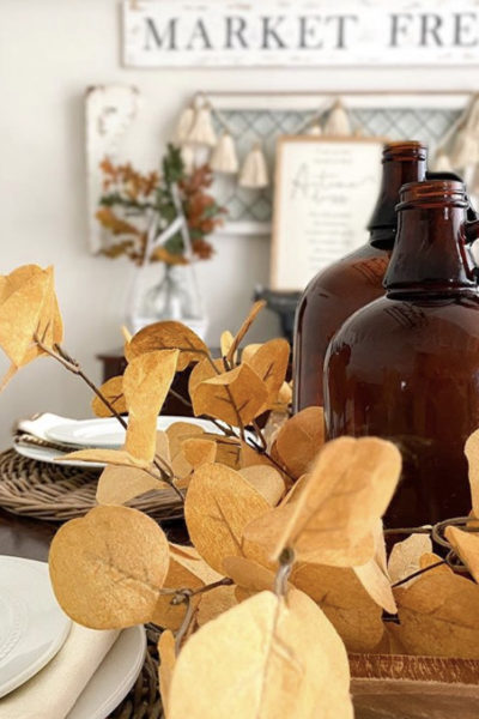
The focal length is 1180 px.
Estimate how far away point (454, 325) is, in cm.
82.1
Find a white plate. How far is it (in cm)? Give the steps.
Position in the image: (110, 430)
Edges: (48, 436), (212, 423)
Apparent size = sqrt((212 - 48)^2 + (436 - 423)^2) = 165 px
Actual size ≈ 19.8 cm
Depth = focal length * actual size / apparent size = 1180 * 19.8 / 165 = 141.6 cm
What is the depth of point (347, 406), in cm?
84.0
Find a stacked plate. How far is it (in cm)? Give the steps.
Position in the image: (78, 435)
Edges: (13, 442), (212, 426)
Apparent size = sqrt((212 - 13)^2 + (442 - 426)^2) = 200 px
Actual size ≈ 23.6 cm
Depth = focal length * actual size / apparent size = 1180 * 23.6 / 200 = 139.2 cm
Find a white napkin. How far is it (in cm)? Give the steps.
Position in the image: (42, 424)
Edges: (17, 429), (73, 420)
Apparent size = sqrt((73 - 17)^2 + (429 - 420)^2) = 57 px
Actual size ≈ 6.9 cm
Depth = focal length * actual size / apparent size = 1180 * 6.9 / 57 = 142.8 cm
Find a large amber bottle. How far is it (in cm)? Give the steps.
Position in the image: (351, 276)
Edges: (296, 410), (418, 144)
Apparent size = sqrt((418 - 296)^2 + (410 - 144)^2) = 293 px
Actual size ≈ 25.6 cm
Depth = focal length * actual size / apparent size = 1180 * 25.6 / 293 = 103.1 cm
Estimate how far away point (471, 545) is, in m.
0.718
